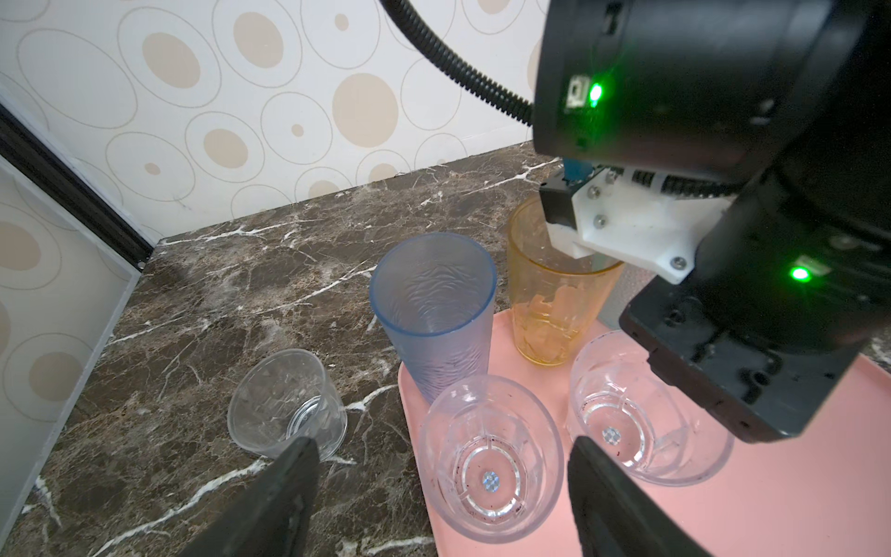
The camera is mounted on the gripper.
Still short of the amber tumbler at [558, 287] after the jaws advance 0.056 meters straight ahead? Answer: yep
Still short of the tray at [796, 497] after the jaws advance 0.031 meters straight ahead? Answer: yep
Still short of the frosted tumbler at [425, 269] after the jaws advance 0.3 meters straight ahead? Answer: nope
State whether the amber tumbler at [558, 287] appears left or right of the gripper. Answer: right
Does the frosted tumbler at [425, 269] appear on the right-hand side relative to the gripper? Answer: nope
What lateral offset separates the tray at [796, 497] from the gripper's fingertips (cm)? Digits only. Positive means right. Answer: 25.2
